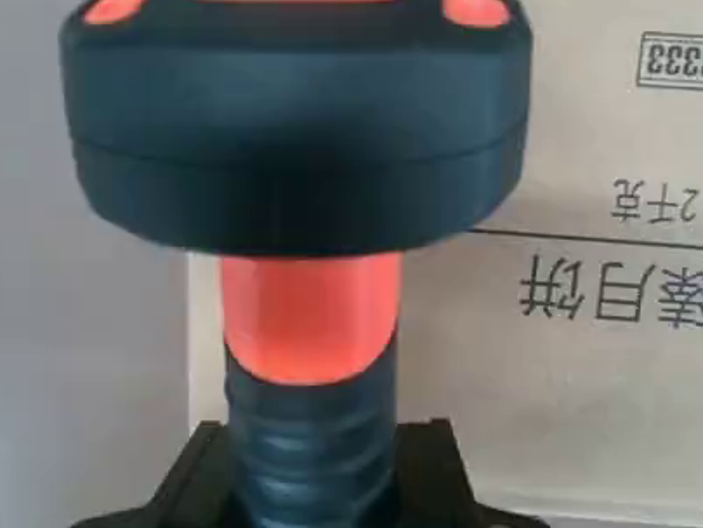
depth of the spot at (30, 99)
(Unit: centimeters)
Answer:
It's about 43.8cm away.
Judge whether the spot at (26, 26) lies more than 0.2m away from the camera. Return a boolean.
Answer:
True
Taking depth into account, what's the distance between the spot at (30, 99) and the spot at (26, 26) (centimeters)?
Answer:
My estimate is 4.6cm.
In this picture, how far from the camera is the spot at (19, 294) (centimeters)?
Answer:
47.2cm or so.
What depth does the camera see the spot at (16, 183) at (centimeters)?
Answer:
Roughly 45.3cm.
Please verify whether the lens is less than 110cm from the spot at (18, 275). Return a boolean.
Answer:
True
